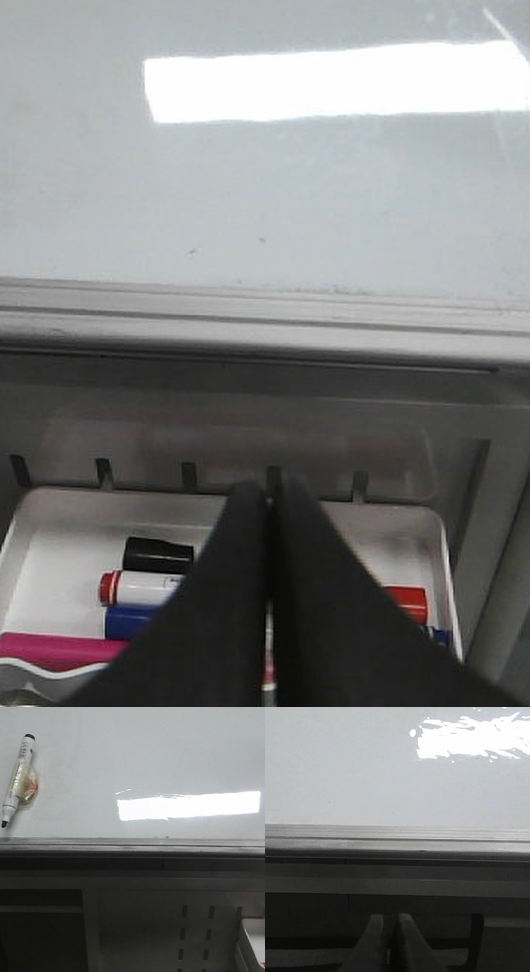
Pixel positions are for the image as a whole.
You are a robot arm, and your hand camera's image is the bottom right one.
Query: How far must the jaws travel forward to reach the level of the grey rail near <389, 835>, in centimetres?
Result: It's 12.6 cm.
